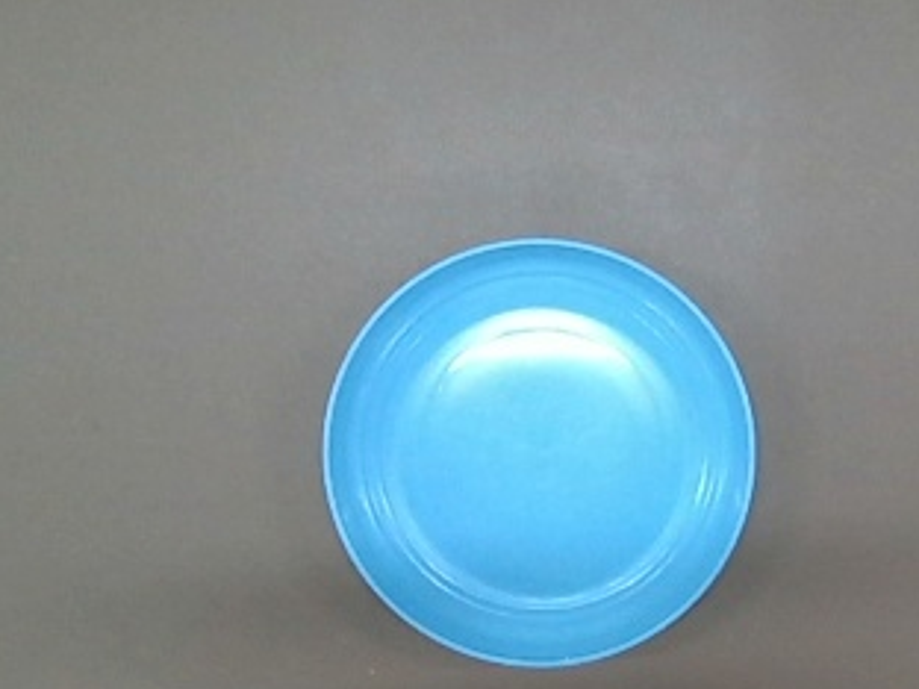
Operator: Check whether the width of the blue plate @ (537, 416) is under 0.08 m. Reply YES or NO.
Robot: NO
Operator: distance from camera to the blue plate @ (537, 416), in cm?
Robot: 54.1
